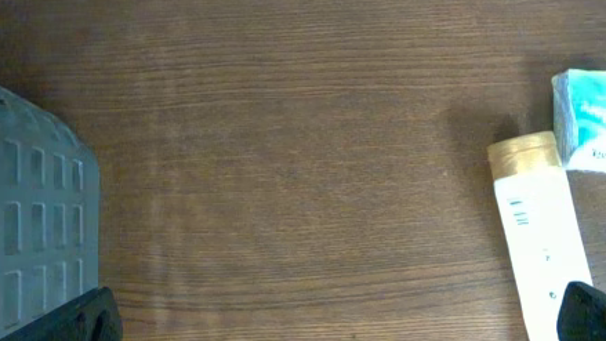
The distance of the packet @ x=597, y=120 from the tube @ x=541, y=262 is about 0.110 m.
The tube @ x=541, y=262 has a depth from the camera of 0.292 m.
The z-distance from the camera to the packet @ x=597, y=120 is 0.301 m.
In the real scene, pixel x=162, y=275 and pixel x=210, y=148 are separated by 0.105 m, point to point.
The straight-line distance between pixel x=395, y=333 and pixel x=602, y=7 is 0.313 m.
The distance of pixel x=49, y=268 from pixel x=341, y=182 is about 0.200 m.
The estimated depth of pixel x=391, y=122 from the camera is 0.354 m.
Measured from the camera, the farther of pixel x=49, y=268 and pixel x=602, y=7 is pixel x=602, y=7.
